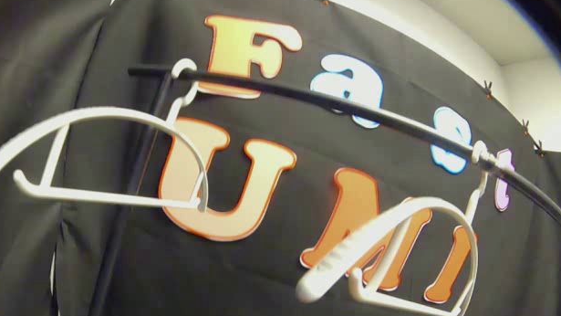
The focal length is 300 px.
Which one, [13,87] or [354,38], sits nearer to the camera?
[13,87]

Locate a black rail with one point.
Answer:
[384, 120]

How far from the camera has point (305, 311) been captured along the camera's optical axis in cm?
68.7

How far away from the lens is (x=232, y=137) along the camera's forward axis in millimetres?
679

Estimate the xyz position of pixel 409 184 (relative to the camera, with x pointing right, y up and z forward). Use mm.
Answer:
(368, -57, 766)

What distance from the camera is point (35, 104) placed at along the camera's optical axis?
47.3 centimetres

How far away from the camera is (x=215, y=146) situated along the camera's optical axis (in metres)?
0.667

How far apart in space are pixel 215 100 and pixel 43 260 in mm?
667

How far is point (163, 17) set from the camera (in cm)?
70.9

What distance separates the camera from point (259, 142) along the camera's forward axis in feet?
2.263

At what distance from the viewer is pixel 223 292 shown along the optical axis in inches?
26.02

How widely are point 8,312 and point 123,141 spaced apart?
62.7 centimetres

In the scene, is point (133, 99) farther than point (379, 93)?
No

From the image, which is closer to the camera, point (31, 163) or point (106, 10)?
point (31, 163)

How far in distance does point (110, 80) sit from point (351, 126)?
2.071ft

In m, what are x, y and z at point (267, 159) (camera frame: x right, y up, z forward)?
(-0.030, -0.004, 0.689)

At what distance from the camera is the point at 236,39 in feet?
2.398

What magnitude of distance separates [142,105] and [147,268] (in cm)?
48.0
